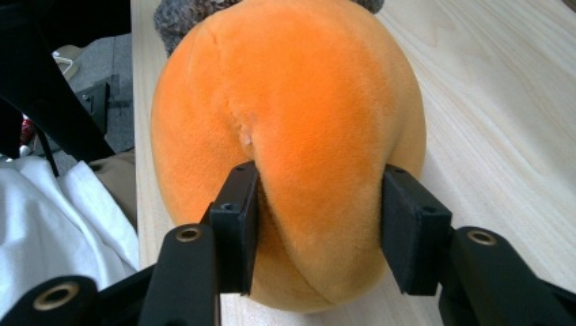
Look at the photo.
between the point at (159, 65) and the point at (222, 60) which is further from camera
the point at (159, 65)
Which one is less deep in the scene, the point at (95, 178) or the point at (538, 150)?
the point at (538, 150)
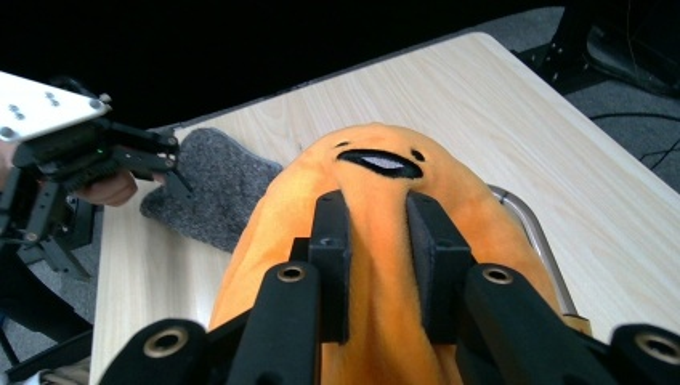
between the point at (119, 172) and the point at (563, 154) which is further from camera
the point at (563, 154)
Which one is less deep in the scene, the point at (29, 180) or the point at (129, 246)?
the point at (29, 180)
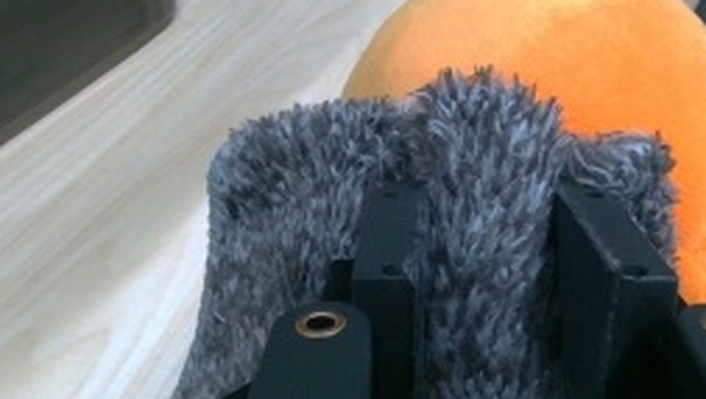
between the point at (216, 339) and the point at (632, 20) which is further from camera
the point at (632, 20)
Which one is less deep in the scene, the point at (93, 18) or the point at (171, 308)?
the point at (171, 308)
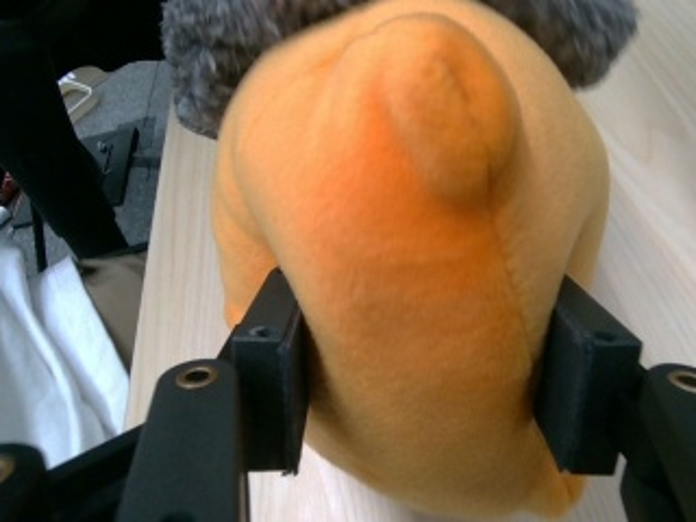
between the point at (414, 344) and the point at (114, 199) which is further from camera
the point at (114, 199)
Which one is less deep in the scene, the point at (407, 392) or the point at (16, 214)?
the point at (407, 392)
